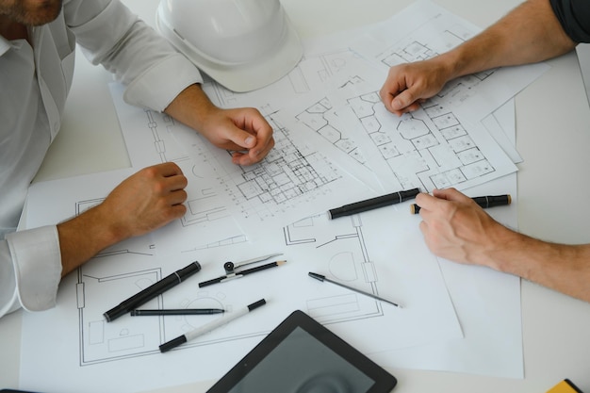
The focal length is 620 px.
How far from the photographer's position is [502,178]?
48.8 inches

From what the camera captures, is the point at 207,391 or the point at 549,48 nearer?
the point at 207,391

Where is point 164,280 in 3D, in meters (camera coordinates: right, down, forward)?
(-0.23, 0.15, 1.09)

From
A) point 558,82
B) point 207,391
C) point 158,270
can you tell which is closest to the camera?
point 207,391

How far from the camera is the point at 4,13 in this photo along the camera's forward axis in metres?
1.08

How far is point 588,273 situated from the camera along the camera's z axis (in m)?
1.05

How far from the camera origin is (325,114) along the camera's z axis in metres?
1.38

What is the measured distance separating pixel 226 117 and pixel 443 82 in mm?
498

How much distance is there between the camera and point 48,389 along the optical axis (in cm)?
97

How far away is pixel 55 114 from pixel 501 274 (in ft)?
3.12

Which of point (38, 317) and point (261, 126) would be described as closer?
point (38, 317)

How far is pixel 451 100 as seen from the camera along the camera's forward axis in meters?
1.41

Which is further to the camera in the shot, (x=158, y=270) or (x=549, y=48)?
(x=549, y=48)

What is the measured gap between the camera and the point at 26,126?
1274mm

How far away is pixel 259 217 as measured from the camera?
1197 mm

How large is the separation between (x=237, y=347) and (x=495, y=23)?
3.37ft

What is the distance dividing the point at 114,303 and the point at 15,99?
1.60 ft

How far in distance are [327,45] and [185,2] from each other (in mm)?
361

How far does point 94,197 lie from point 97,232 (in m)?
0.13

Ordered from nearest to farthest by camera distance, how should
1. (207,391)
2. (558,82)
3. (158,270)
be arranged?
(207,391), (158,270), (558,82)

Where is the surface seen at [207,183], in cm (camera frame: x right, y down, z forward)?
(-18, -3, 127)

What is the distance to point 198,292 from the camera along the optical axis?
3.55ft

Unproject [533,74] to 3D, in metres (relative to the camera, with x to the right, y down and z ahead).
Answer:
(0.55, -0.28, 1.43)
